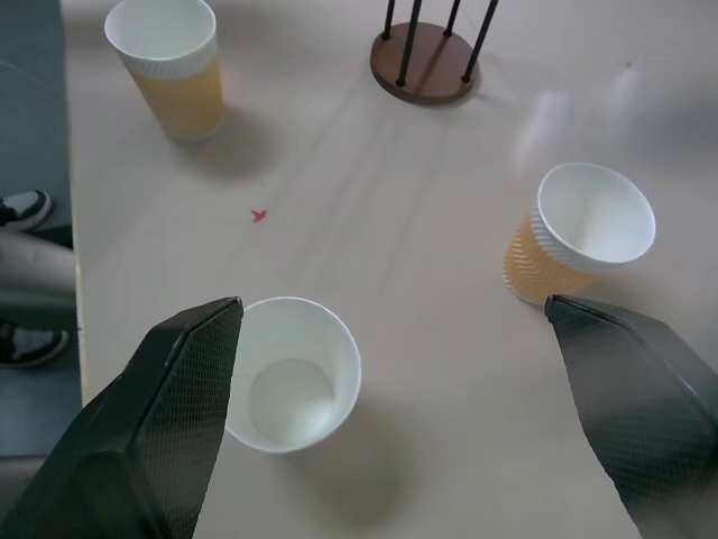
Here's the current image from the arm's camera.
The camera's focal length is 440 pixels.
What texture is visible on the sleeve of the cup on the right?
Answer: Wavy ridges
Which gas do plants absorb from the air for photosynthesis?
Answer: Carbon dioxide
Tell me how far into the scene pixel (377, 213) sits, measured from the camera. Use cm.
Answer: Approximately 34.9 cm
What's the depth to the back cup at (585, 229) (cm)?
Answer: Approximately 30.2 cm
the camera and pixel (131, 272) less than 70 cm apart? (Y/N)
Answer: Y
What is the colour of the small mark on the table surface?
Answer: The small mark on the table is red.
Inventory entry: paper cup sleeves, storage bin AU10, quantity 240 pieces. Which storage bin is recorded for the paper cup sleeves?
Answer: AU10
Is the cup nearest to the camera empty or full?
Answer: The cup nearest to the camera is empty.
